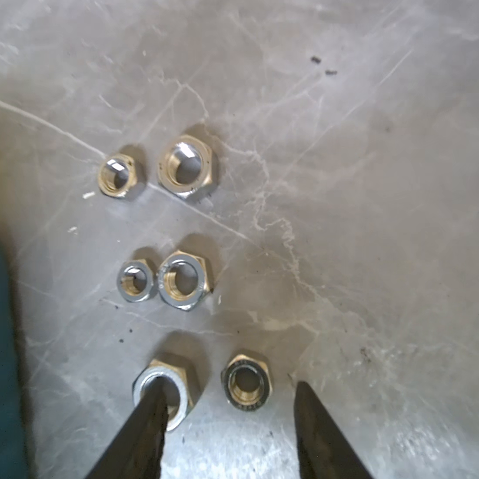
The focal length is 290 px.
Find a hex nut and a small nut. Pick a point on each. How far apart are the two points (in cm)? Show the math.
Hex nut: pixel (246, 397), depth ≈ 11.5 cm
Small nut: pixel (121, 184), depth ≈ 14.1 cm
Gap across the image ≈ 10.0 cm
Depth gap = 14.1 - 11.5 = 2.6 cm
Distance = √(gap across the image² + depth gap²) = √(10.0² + 2.6²) = 10.3 cm
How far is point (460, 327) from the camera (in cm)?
10.9
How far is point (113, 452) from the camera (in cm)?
6.6
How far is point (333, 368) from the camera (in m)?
0.116
